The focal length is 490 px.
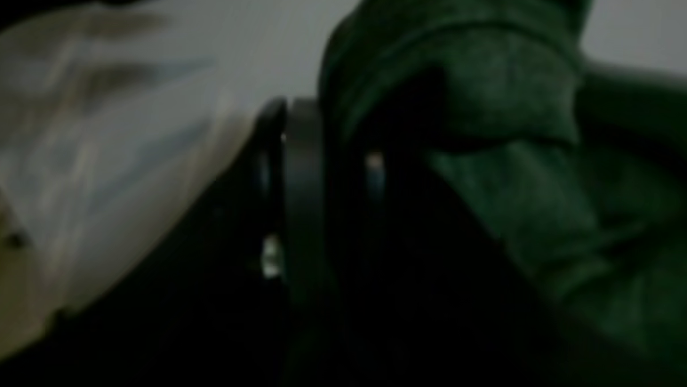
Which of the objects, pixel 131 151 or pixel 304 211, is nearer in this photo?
pixel 304 211

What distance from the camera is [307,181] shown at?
0.302ft

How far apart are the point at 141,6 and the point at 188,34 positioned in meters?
0.060

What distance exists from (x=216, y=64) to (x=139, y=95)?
6.4 centimetres

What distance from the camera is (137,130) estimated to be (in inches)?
11.92

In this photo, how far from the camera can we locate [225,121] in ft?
0.891

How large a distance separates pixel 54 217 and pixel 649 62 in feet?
1.123

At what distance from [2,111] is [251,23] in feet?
0.822

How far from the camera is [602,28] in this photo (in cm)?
18.8

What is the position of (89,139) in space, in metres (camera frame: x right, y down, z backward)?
(-0.172, -0.037, -0.323)

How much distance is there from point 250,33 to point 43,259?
0.200 meters

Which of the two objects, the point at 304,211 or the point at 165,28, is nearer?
the point at 304,211

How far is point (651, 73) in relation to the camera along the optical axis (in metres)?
0.177

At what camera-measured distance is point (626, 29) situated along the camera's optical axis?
184 millimetres

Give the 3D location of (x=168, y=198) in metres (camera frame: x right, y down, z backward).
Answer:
(-0.101, 0.003, -0.278)

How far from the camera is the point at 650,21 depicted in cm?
18.0

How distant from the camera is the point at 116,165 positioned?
304 millimetres

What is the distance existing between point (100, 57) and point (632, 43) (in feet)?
1.068

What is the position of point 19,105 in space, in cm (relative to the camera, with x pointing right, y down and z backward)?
(-25.8, -7.0, -37.5)

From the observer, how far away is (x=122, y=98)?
12.44 inches
